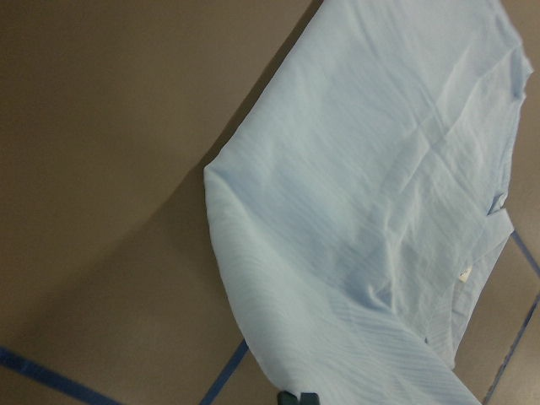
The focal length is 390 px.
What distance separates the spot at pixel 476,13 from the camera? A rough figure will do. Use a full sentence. Looking through the camera, the spot at pixel 476,13 is about 443 mm away.
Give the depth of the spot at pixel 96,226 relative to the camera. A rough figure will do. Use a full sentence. The depth of the spot at pixel 96,226 is 276 mm.
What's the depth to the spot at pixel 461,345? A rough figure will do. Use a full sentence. The camera depth at the spot at pixel 461,345 is 504 mm.
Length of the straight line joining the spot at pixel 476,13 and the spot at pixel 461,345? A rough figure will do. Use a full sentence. Taking depth into account, the spot at pixel 476,13 and the spot at pixel 461,345 are 403 mm apart.
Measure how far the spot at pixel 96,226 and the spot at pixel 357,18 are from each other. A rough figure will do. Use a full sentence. The distance of the spot at pixel 96,226 from the spot at pixel 357,18 is about 290 mm.
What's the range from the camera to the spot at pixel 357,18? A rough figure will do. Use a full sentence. The depth of the spot at pixel 357,18 is 364 mm.
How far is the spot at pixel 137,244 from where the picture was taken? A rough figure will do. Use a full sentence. The camera sees the spot at pixel 137,244 at a depth of 291 mm.
